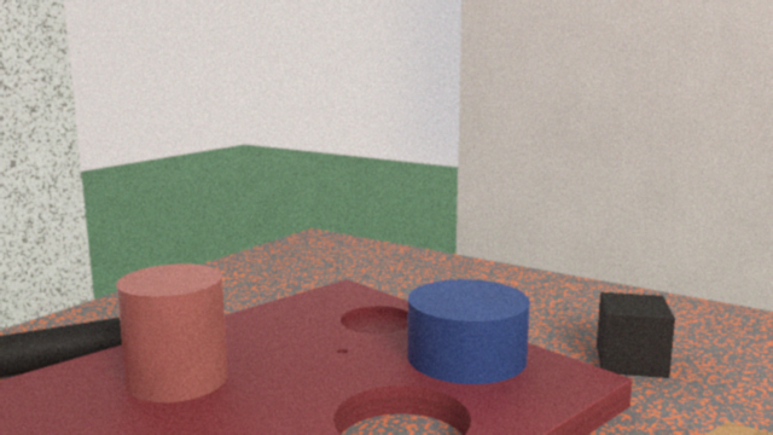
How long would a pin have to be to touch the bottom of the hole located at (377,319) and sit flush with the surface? About 5 millimeters.
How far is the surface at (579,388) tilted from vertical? About 90°.
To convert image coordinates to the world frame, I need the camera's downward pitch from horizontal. About 14°.
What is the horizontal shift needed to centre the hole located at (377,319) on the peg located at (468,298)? About 60 millimeters.
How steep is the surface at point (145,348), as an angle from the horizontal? About 90°.
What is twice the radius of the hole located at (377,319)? About 37 millimeters.
